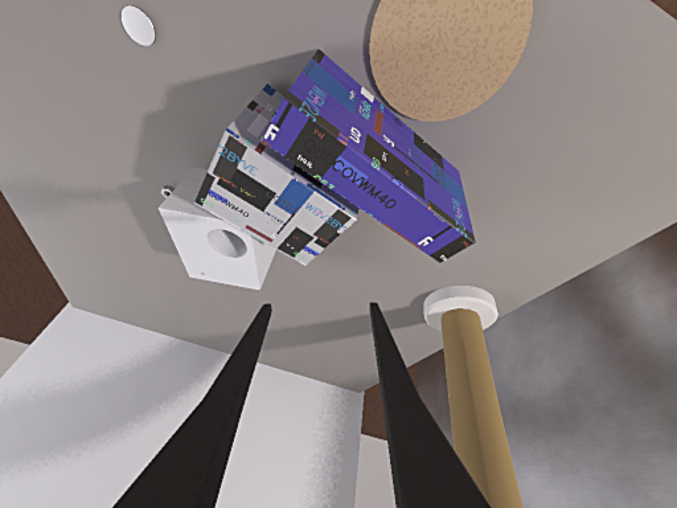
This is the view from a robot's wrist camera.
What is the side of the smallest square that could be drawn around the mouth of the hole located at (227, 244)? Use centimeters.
4
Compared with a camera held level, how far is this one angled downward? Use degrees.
42
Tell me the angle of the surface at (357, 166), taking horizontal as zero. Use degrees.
1
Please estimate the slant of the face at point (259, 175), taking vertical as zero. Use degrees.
90
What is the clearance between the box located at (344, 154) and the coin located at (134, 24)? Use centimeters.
11
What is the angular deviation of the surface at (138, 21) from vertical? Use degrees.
90
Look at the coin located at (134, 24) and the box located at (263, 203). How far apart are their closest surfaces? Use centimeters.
8
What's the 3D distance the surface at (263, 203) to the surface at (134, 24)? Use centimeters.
16
